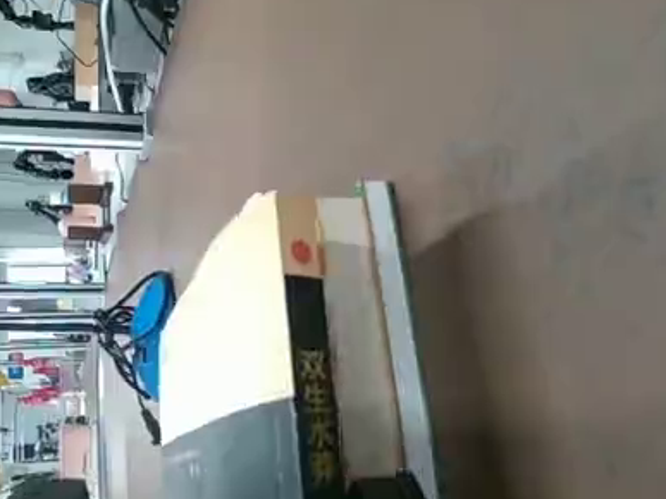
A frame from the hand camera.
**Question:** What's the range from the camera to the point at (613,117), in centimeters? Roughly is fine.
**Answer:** Somewhere near 13 centimeters.

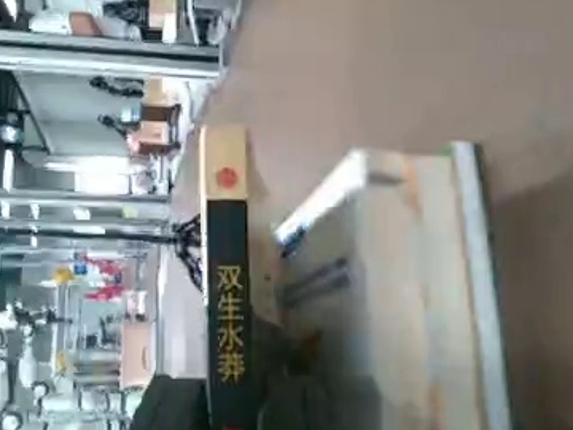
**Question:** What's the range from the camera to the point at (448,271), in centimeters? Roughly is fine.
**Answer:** Somewhere near 20 centimeters.

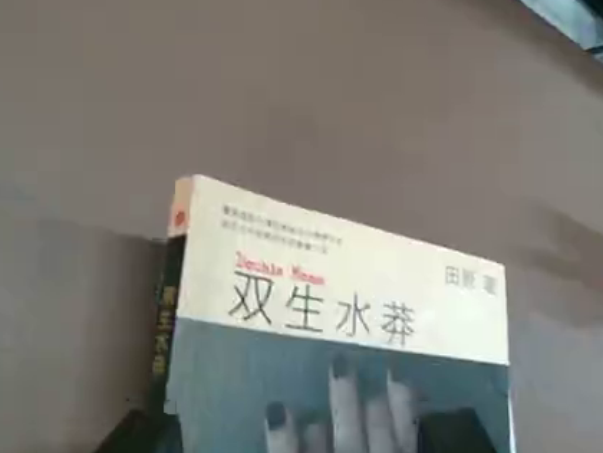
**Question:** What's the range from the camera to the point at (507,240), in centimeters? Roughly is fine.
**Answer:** Somewhere near 39 centimeters.

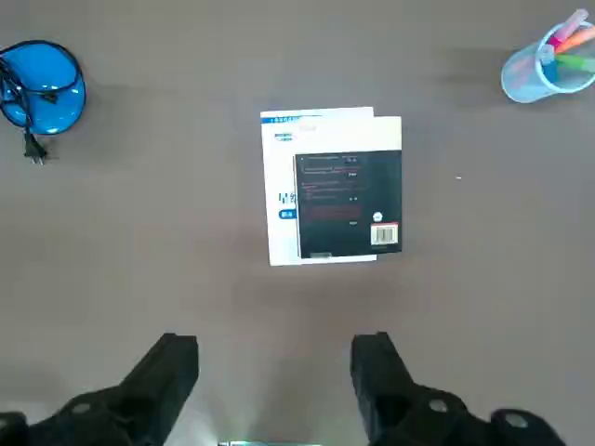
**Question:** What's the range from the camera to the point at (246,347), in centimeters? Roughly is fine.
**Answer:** Somewhere near 65 centimeters.

